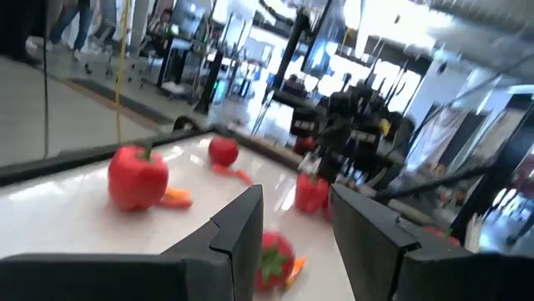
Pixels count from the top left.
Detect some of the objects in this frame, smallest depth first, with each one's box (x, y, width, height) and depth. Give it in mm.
- red tomato: [255, 232, 40, 58], 306 mm
- desk: [0, 129, 354, 172], 329 mm
- red bell pepper: [108, 145, 61, 66], 336 mm
- orange carrot: [285, 257, 21, 31], 385 mm
- orange carrot: [159, 196, 34, 13], 413 mm
- orange carrot: [165, 187, 26, 12], 430 mm
- orange carrot: [212, 164, 23, 12], 580 mm
- red tomato: [209, 137, 30, 30], 586 mm

